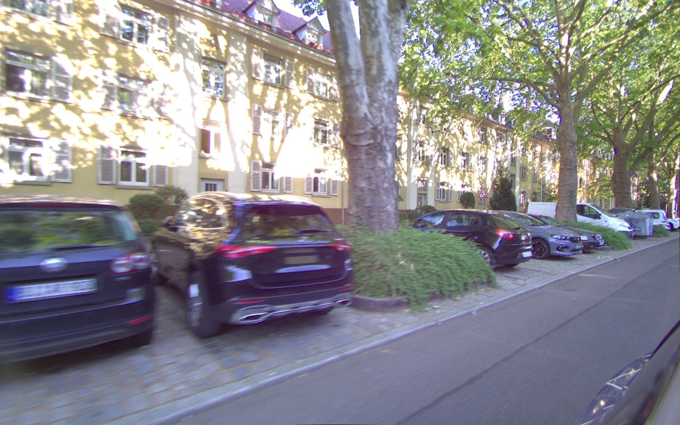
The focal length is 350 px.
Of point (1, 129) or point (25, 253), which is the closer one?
point (25, 253)

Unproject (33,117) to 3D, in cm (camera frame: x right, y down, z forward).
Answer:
(-1107, -322, 1291)

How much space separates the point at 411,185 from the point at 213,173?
50.7 feet

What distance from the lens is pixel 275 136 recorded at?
1945 centimetres

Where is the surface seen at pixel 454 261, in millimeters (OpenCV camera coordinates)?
(2141, 919, 6318)

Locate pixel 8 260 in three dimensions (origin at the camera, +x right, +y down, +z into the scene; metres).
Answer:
(-2.52, 0.39, 2.71)

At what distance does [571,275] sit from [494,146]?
30919 mm

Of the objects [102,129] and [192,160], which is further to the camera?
[192,160]

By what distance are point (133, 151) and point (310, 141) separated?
9418mm

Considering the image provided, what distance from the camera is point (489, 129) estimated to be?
1404 inches

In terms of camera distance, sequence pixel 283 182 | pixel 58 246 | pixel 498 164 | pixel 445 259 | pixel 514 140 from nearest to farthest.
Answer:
pixel 58 246 → pixel 445 259 → pixel 283 182 → pixel 498 164 → pixel 514 140

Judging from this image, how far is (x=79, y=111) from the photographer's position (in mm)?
13813

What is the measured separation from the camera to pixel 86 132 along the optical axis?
13935 mm

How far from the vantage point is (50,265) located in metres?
2.87

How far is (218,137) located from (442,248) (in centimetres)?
1605

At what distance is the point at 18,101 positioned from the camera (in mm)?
12642

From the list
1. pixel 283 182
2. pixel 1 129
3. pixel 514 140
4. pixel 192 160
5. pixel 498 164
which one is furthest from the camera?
pixel 514 140

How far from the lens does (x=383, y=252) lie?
600 cm

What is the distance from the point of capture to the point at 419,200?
1112 inches

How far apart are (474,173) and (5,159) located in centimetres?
3283

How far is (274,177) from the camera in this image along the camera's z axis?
20119 millimetres

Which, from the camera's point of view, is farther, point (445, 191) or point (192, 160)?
point (445, 191)

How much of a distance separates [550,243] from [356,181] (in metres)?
7.49
